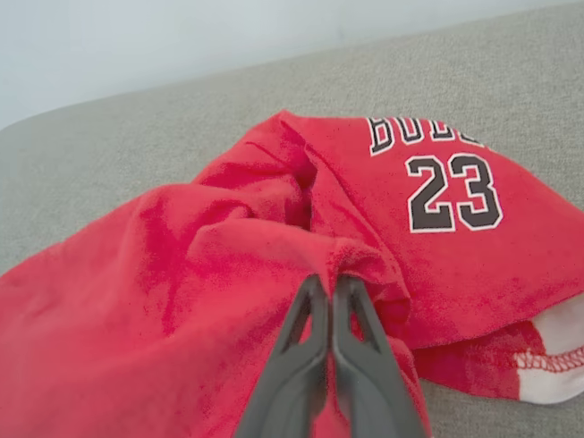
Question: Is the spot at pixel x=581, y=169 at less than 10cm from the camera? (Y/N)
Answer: N.

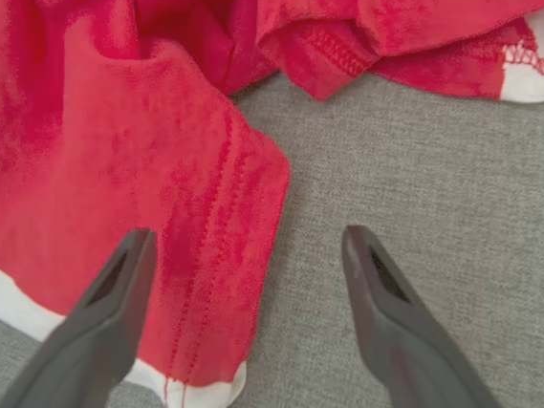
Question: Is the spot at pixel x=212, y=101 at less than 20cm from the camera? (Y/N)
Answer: Y.

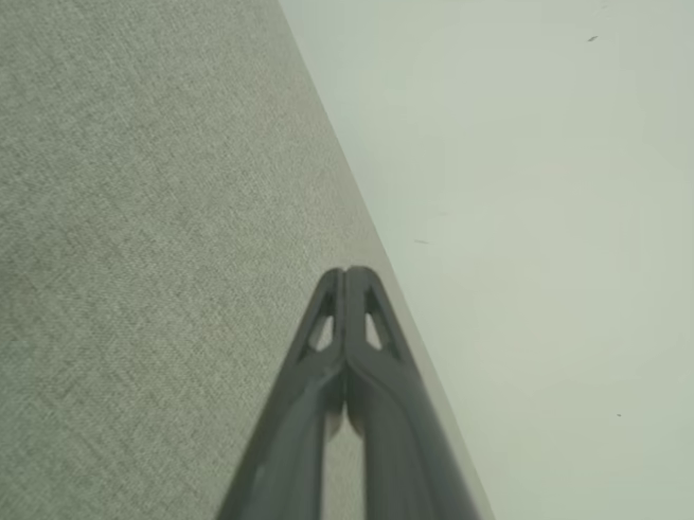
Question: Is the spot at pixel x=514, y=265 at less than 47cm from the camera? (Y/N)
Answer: N.

